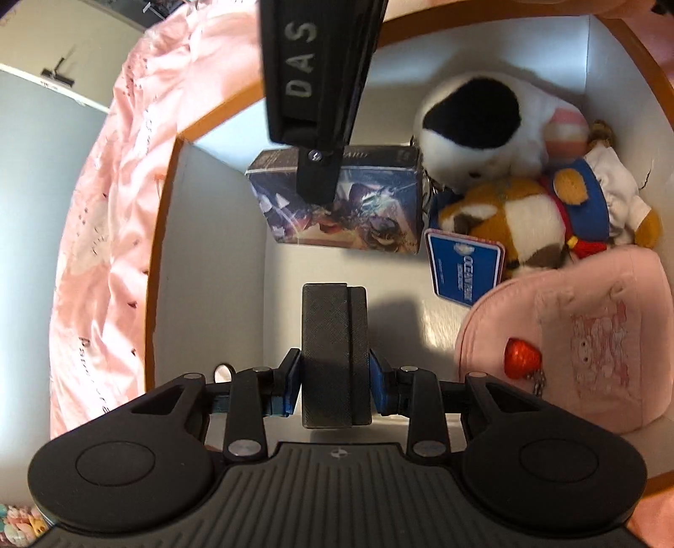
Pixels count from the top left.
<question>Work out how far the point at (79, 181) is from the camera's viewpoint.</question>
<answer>73.9cm</answer>
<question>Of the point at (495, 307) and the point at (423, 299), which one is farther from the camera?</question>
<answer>the point at (423, 299)</answer>
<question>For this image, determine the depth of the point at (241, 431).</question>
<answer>6.7cm</answer>
